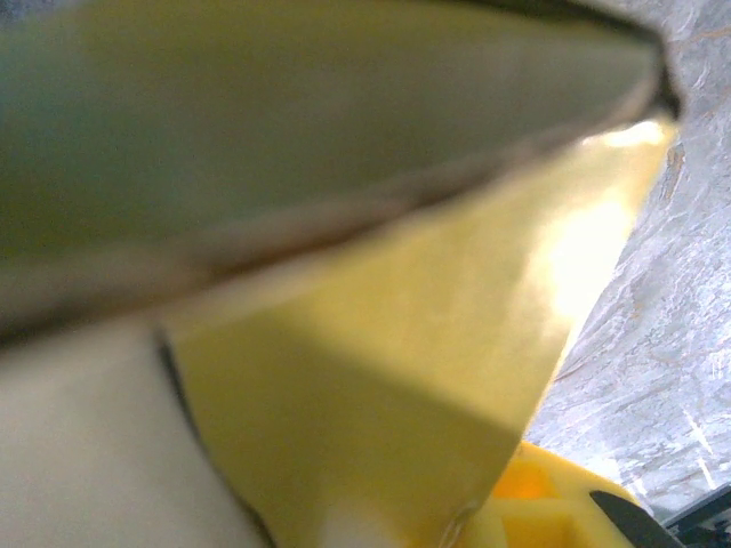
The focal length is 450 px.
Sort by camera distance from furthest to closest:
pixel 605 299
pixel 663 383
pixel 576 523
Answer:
pixel 663 383, pixel 605 299, pixel 576 523

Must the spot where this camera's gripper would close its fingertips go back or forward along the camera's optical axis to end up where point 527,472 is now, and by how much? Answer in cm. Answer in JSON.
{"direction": "back", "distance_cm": 2.4}

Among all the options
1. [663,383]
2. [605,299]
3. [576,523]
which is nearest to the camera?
[576,523]

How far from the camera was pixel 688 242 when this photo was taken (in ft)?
0.634

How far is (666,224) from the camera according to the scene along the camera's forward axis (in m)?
0.187

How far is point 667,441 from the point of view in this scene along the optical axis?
0.313m

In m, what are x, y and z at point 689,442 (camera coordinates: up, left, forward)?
(-0.119, -0.228, 0.313)

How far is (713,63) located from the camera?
143 millimetres

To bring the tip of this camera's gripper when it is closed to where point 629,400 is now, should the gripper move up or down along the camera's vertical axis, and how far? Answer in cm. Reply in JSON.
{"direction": "down", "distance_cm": 4.4}

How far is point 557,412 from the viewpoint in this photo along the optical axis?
0.968 ft

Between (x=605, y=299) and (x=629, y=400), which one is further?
(x=629, y=400)

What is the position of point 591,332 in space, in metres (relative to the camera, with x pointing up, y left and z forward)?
(-0.031, -0.120, 0.238)

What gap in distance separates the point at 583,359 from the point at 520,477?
0.210m

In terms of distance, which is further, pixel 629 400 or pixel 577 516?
pixel 629 400

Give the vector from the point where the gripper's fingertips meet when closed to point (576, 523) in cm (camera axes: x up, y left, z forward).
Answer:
(0.4, -2.5, -3.8)

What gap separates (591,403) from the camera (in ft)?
0.936

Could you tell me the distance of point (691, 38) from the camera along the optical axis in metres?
0.139

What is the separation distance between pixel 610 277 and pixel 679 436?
0.179 metres

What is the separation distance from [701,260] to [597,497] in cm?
18.7

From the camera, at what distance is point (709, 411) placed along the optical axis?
11.17 inches

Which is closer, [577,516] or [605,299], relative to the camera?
[577,516]

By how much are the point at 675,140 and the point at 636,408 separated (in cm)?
19.4

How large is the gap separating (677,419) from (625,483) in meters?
0.105

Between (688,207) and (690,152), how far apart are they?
2.7 cm

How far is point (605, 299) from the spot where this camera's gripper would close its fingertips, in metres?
0.175

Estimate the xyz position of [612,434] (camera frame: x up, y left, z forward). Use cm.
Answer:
(-11.3, -17.3, 31.1)

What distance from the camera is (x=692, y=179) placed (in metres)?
0.172
